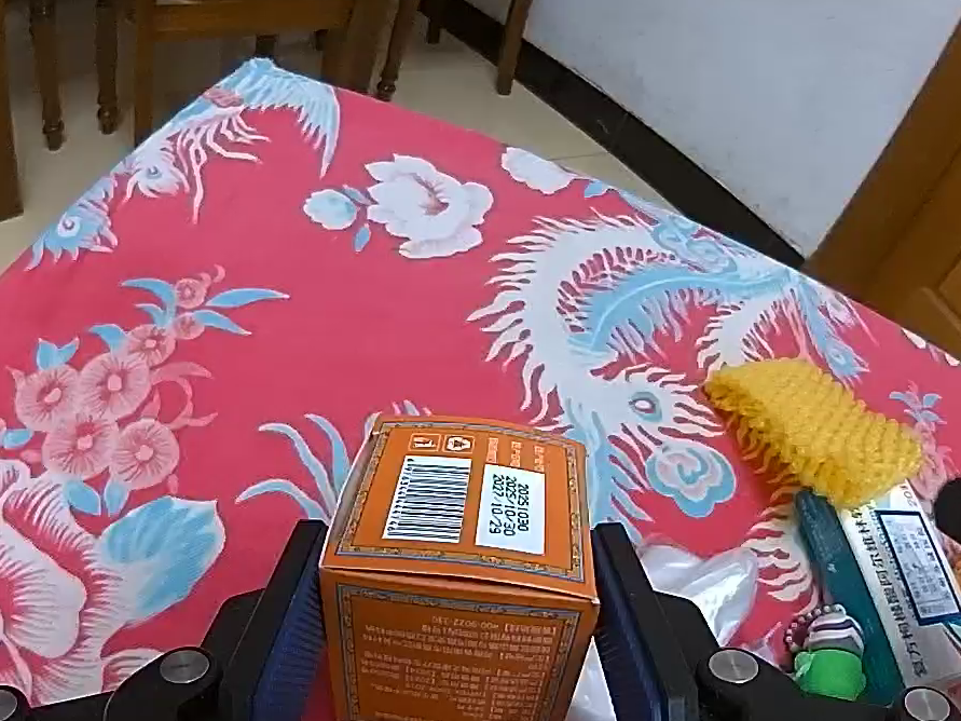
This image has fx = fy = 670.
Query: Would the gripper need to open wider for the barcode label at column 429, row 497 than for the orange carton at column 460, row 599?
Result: No.
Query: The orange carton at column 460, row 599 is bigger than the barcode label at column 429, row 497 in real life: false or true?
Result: True.
